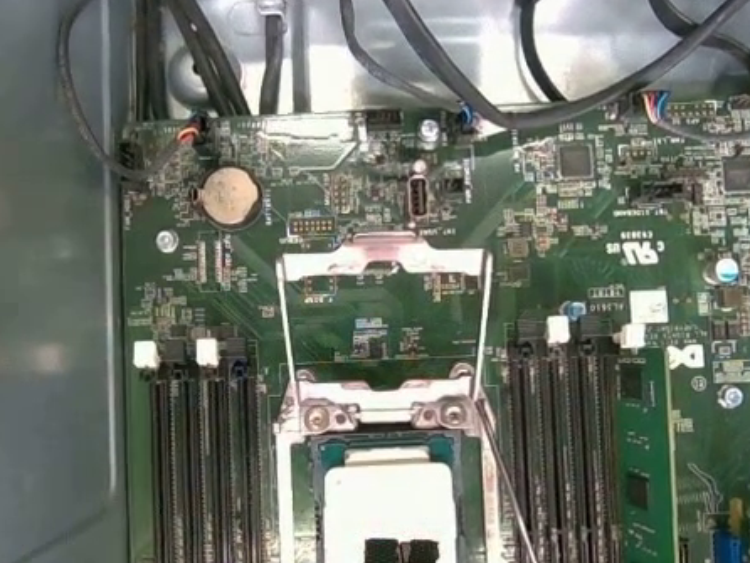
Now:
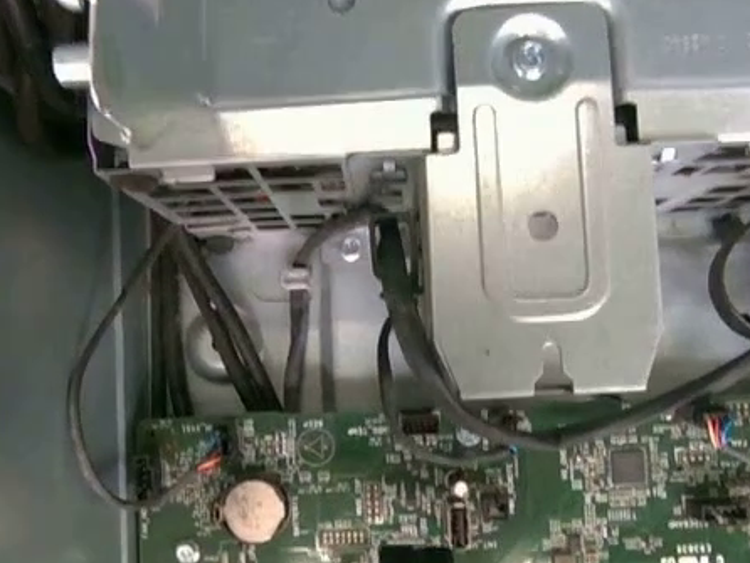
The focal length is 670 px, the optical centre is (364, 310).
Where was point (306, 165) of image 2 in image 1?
out of view
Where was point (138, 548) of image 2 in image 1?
[121, 237]
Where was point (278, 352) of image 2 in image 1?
[254, 82]
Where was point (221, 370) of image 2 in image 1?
[200, 94]
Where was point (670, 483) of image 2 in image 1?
[614, 175]
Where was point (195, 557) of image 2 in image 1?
[175, 245]
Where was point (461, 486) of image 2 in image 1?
[420, 164]
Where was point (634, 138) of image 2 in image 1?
out of view
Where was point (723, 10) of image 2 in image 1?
out of view
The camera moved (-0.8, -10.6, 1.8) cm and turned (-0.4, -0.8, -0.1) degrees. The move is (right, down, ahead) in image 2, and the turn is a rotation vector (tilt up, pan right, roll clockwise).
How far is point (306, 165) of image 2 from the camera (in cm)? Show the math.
In image 1: out of view, so can't triangulate
Depth by eye ~ 15.4 cm
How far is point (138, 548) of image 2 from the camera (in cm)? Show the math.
In image 1: (121, 237)
Lens distortion: small
Corrected for the turn = (121, 237) rotated by (0.4, 0.8, 0.1) degrees = (131, 232)
Parallax in y = 232 - 548 = -316 px
Pixels from centre = 232 - 310 = -78 px
Depth = (focal length * move down - pixels from centre * move ahead) / parallax = (670 * (-10.6) - (-78) * 1.8) / (-316) = (-7102 - (-140.4)) / (-316) = -6961.6 / (-316) = 22.0 cm
